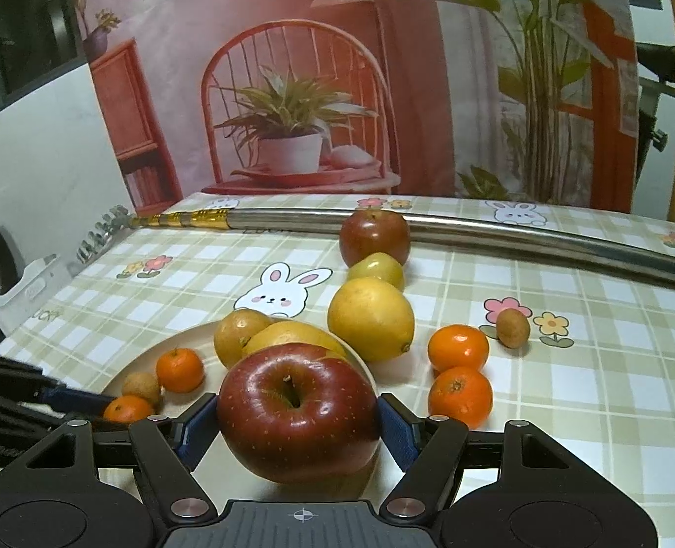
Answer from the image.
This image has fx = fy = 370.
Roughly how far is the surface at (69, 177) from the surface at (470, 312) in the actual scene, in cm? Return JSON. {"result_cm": 151}
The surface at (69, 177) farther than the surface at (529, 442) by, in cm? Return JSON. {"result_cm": 107}
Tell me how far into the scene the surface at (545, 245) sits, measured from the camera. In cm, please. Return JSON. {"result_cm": 33}
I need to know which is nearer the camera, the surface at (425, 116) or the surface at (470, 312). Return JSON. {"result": "surface at (470, 312)"}
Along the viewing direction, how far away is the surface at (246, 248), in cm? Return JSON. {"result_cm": 44}
